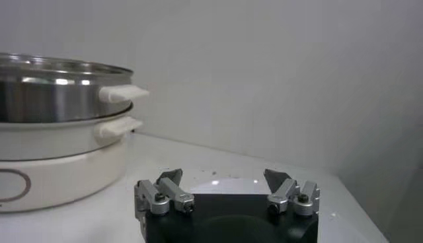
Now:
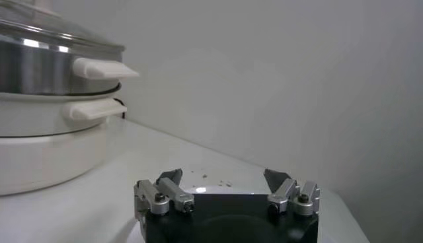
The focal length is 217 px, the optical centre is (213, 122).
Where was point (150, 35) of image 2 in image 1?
[148, 55]
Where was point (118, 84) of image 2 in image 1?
[131, 103]
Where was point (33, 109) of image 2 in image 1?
[72, 133]
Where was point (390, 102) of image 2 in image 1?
[368, 86]
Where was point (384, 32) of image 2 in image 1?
[353, 27]
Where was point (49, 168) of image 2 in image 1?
[87, 180]
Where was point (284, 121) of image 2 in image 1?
[278, 116]
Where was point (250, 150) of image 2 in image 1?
[252, 146]
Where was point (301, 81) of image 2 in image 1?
[288, 78]
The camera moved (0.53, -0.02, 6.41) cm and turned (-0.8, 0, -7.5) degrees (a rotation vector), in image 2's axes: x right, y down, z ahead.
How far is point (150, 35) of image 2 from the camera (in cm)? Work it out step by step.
Same point in image 1: (148, 55)
Lens distortion: small
With the camera's turn undone = (148, 55) rotated by (0.8, 0, 7.5) degrees = (157, 44)
Parallax in y = 44 - 35 = 9 px, too small to triangulate
Estimated depth ≈ 59.7 cm
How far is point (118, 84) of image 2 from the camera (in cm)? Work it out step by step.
Same point in image 1: (131, 103)
Lens distortion: small
With the camera's turn undone = (131, 103) rotated by (0.8, 0, 7.5) degrees = (134, 89)
Parallax in x = 134 - 118 = 16 px
Pixels from centre = 134 - 213 = -79 px
Depth = (focal length * move right - pixels from centre * move ahead) / parallax = (217 * 0.53 - (-79) * 6.41) / 16 = (115.01 - (-506.39)) / 16 = 621.4 / 16 = 38.8 cm
